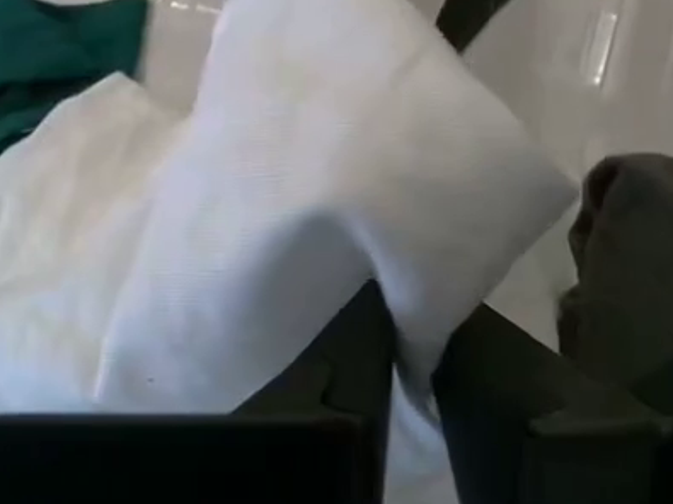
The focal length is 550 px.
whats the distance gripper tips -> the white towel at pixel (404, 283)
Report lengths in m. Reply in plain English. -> Roughly 0.024 metres.
